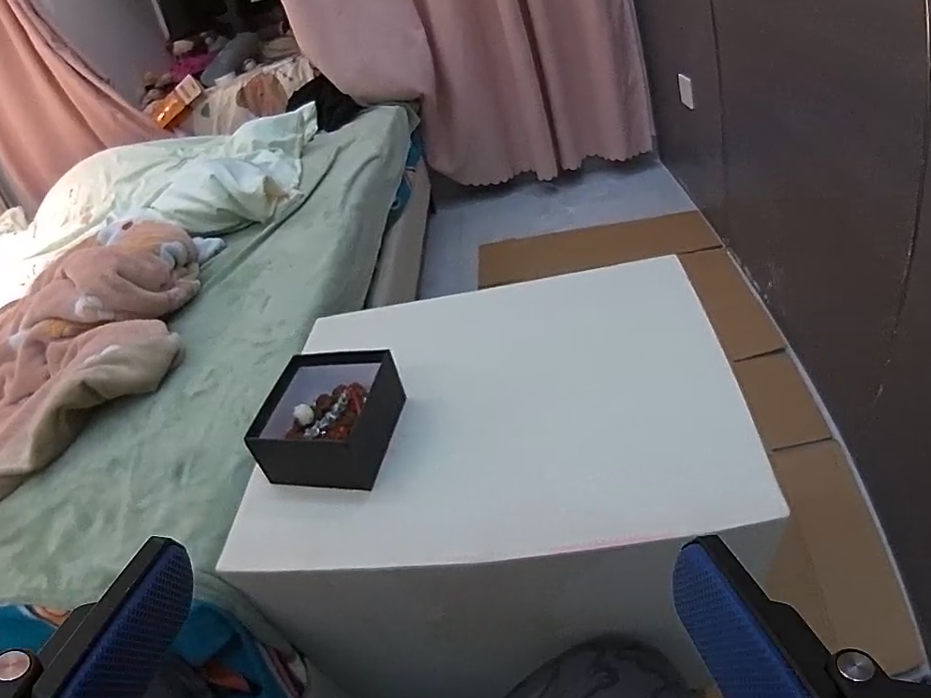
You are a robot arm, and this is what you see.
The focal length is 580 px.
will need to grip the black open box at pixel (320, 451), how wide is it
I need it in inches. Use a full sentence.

The estimated width of the black open box at pixel (320, 451) is 4.9 inches.

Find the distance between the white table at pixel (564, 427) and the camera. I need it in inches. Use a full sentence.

Looking through the camera, the white table at pixel (564, 427) is about 18.2 inches away.

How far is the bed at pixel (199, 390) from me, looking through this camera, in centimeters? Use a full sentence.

From where the picture was taken, the bed at pixel (199, 390) is about 66.0 centimeters away.

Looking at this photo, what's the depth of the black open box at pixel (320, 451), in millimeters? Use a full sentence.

The camera sees the black open box at pixel (320, 451) at a depth of 450 millimeters.

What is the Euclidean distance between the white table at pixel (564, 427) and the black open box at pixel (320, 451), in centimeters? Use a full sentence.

The white table at pixel (564, 427) and the black open box at pixel (320, 451) are 19.7 centimeters apart.

